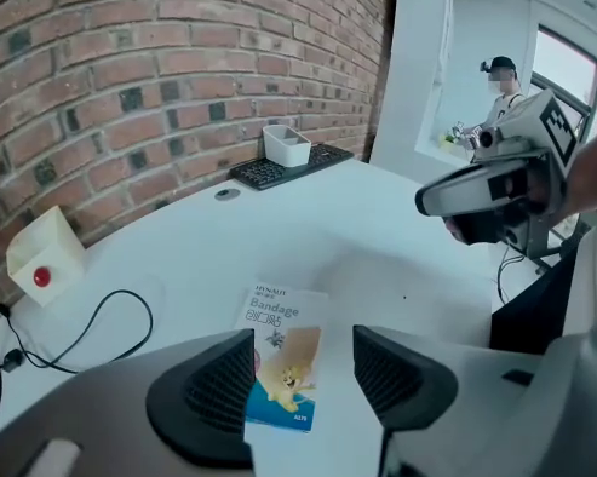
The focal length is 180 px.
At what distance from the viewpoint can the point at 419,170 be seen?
913 millimetres

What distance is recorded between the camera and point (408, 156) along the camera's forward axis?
3.011ft

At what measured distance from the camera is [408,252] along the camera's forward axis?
28.2 centimetres

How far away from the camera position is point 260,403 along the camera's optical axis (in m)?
0.11

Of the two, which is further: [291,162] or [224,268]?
[291,162]

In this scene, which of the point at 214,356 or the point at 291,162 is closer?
the point at 214,356

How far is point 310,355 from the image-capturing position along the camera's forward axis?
147mm

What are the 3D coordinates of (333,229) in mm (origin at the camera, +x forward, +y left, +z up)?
(318, -62, 16)

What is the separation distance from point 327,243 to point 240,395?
240 millimetres

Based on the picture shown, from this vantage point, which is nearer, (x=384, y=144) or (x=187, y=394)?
(x=187, y=394)

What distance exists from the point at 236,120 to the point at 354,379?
550mm

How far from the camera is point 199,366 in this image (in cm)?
5.2

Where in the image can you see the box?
[283, 356]

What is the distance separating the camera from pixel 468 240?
160mm

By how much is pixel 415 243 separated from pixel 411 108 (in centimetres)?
94.3

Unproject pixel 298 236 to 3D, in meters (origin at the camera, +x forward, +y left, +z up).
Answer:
(0.300, 0.000, 0.003)

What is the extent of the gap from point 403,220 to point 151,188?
0.54 m

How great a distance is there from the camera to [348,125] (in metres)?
0.82
